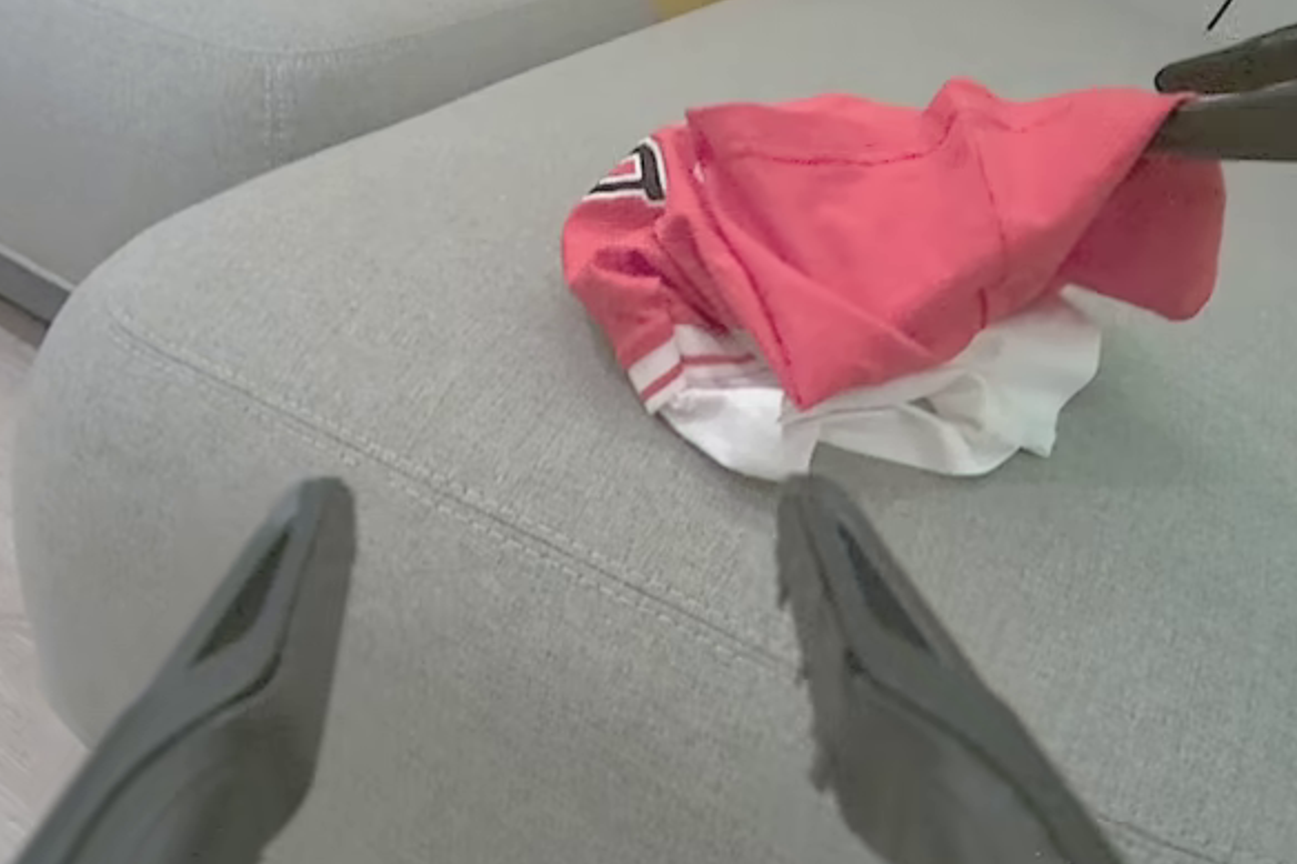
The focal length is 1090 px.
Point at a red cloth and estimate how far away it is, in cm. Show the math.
Position in the image: (840, 227)
Opposite edges: (567, 276), (1223, 208)
Span in pixels = sqrt((1223 - 567)^2 + (276 - 208)^2) = 660 px
True span: about 22.3 cm
Distance from the camera = focal length * true span / span in pixels = 1090 * 22.3 / 660 = 36.8 cm
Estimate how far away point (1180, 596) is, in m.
0.340
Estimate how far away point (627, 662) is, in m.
0.334
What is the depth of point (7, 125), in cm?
81.0
